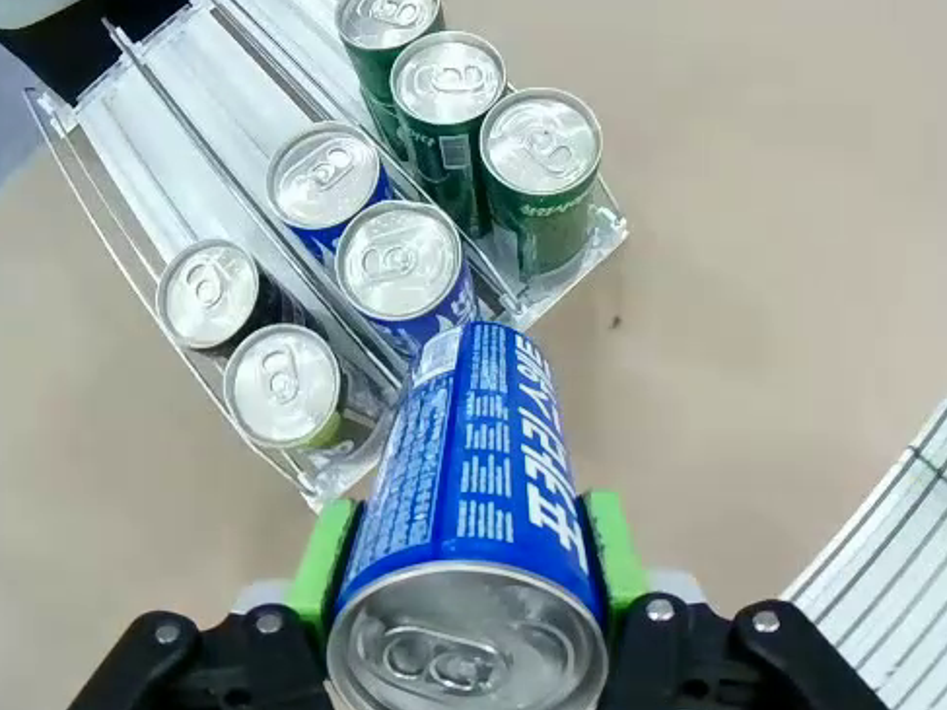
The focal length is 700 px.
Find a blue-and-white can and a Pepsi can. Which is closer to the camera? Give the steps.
Blue-and-white can: pixel (467, 640), depth ~ 11.1 cm
Pepsi can: pixel (325, 174), depth ~ 29.4 cm
Comparison: 11.1 < 29.4
Closer: blue-and-white can
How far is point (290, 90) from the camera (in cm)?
46.8
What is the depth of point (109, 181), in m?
0.467
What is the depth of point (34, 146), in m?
1.553
